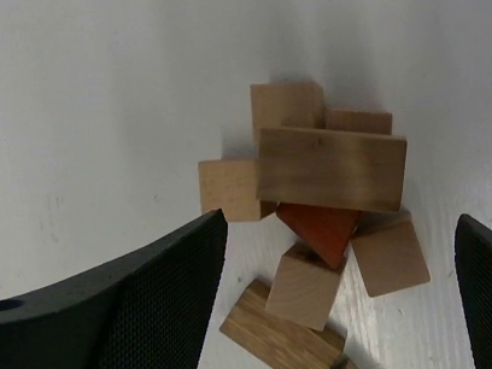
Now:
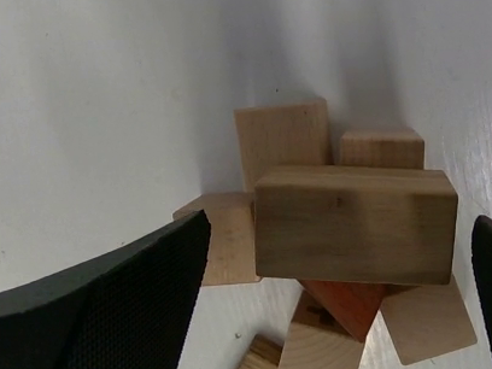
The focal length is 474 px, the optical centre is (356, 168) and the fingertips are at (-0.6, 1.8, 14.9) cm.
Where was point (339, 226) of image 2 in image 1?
[319, 161]
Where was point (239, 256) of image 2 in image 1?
[245, 196]
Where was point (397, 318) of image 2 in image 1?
[366, 257]
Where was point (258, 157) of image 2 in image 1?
[266, 120]
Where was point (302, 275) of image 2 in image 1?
[289, 198]
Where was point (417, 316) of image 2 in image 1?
[382, 255]
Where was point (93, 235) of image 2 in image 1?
[136, 186]
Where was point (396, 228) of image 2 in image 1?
[361, 164]
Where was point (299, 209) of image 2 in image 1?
[290, 147]
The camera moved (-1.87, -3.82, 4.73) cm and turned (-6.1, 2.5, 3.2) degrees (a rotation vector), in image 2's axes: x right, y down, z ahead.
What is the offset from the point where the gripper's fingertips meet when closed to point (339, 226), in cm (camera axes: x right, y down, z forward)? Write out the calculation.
In image 1: (319, 161)
Lens distortion: small
Corrected for the turn = (319, 161) rotated by (6.1, -2.5, -3.2) degrees = (296, 113)
Shift in y = 113 − 226 = -113 px
Pixels from centre = 113 − 168 = -55 px
Depth = (focal length × move down − pixels from centre × move ahead) / shift = (474 × (-3.82) − (-55) × 4.73) / (-113) = (-1810.68 − (-260.15)) / (-113) = -1550.53 / (-113) = 13.7 cm
Right of the camera = (x − centre x) × depth / focal length = (339 − 356) × 13.7 / 474 = -0.5 cm
Down from the camera = (y − centre y) × depth / focal length = (226 − 168) × 13.7 / 474 = 1.7 cm
Offset = (right, down, depth) − fingertips = (-0.5, 1.7, 13.7) − (-0.6, 1.8, 14.9) = (0.1, -0.1, -1.2) cm
If I closed now, would that point be between the fingertips? yes
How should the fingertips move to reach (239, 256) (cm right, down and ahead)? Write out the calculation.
In image 1: (245, 196)
Lens distortion: small
Corrected for the turn = (245, 196) rotated by (6.1, -2.5, -3.2) degrees = (223, 152)
Shift in y = 152 − 256 = -104 px
Pixels from centre = 152 − 168 = -16 px
Depth = (focal length × move down − pixels from centre × move ahead) / shift = (474 × (-3.82) − (-16) × 4.73) / (-104) = (-1810.68 − (-75.68)) / (-104) = -1735 / (-104) = 16.7 cm
Right of the camera = (x − centre x) × depth / focal length = (239 − 356) × 16.7 / 474 = -4.1 cm
Down from the camera = (y − centre y) × depth / focal length = (256 − 168) × 16.7 / 474 = 3.1 cm
Offset = (right, down, depth) − fingertips = (-4.1, 3.1, 16.7) − (-0.6, 1.8, 14.9) = (-3.5, 1.3, 1.8) cm
If I closed now, would that point be between the fingertips? no
